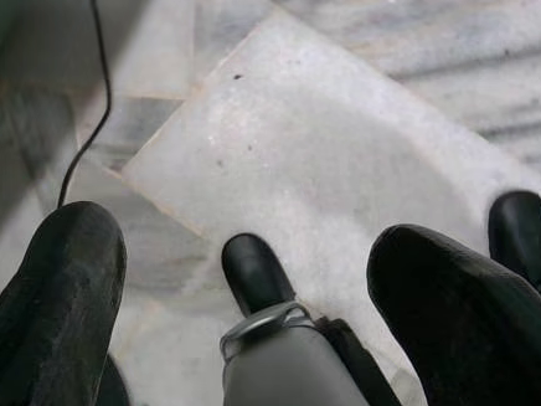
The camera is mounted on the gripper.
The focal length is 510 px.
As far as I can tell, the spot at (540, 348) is 6.4 cm from the camera.
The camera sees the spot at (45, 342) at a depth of 5.9 cm.
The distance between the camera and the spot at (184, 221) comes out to 62.6 cm.
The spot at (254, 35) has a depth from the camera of 62.5 cm.
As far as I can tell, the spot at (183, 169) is 62.4 cm from the camera.
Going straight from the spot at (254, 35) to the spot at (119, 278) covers 57.2 cm.
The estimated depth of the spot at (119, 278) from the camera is 9.6 cm.
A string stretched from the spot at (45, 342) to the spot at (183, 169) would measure 57.4 cm.
